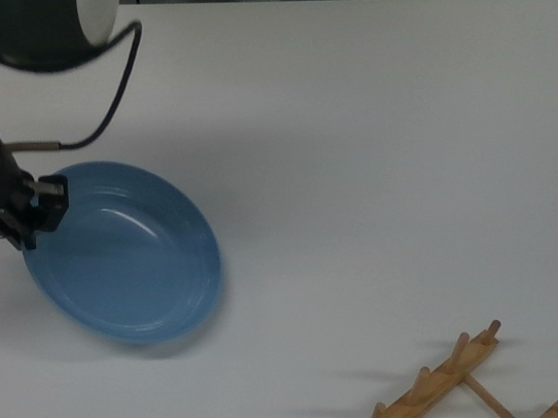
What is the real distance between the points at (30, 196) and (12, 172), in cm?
3.4
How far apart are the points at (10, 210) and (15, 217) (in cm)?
1.3
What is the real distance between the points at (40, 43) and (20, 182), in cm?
18.4
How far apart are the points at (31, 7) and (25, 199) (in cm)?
22.7
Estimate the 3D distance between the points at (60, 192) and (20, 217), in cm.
4.8
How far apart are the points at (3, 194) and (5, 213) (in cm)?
4.3
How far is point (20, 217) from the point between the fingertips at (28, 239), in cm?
7.2
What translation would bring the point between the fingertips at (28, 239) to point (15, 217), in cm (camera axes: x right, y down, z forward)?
1.5, -0.9, -8.7
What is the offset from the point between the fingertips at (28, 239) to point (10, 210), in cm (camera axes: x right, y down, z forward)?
1.4, -1.3, -9.8
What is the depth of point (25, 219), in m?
0.805
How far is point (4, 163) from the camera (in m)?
0.701
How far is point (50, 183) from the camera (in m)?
0.768
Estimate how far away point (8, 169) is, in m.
0.710
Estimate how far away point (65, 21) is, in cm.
56.0
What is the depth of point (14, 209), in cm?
76.6
